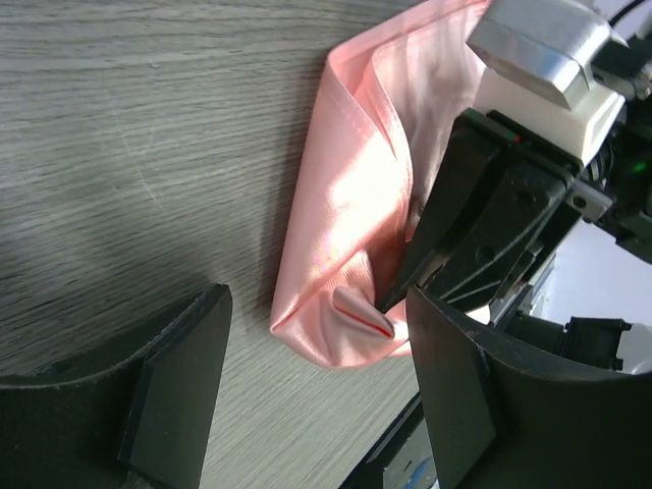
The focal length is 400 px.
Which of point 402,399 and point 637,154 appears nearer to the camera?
point 637,154

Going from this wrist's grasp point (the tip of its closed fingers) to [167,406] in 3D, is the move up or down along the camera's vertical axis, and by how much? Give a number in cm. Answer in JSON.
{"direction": "down", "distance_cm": 1.7}

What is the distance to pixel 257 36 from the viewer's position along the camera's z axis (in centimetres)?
14.4

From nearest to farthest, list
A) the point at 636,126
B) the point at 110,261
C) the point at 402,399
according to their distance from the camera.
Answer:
1. the point at 110,261
2. the point at 636,126
3. the point at 402,399

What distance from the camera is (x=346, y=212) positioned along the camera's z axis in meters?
0.18

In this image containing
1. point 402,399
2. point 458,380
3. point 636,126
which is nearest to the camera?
point 458,380

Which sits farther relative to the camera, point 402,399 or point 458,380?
point 402,399

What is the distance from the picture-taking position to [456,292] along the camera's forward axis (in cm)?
20.3

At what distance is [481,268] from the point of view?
0.19 m

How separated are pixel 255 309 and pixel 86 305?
68 millimetres

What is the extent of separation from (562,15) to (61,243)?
0.17m

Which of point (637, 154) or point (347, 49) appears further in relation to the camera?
point (637, 154)

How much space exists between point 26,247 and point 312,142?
0.340 ft

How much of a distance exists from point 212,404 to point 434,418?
0.07m

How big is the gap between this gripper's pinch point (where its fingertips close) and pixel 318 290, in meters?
0.03

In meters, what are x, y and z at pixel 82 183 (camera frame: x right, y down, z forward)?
(-0.067, -0.017, 0.109)

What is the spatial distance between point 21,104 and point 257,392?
0.458 ft

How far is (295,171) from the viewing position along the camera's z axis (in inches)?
6.82

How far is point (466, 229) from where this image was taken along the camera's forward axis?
0.20m

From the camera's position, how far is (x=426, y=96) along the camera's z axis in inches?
9.00

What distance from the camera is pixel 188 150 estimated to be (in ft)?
0.43

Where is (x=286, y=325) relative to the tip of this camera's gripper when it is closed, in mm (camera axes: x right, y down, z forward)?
(-14, 15, 22)

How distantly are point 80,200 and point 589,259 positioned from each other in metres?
0.85

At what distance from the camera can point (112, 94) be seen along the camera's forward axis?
110 millimetres

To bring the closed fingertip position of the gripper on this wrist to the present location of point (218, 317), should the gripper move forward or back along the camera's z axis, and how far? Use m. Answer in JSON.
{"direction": "back", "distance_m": 0.019}

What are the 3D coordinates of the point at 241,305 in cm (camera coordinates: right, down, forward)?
(-3.5, 2.4, 16.4)

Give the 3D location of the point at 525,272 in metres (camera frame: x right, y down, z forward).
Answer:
(0.107, 0.014, 0.216)
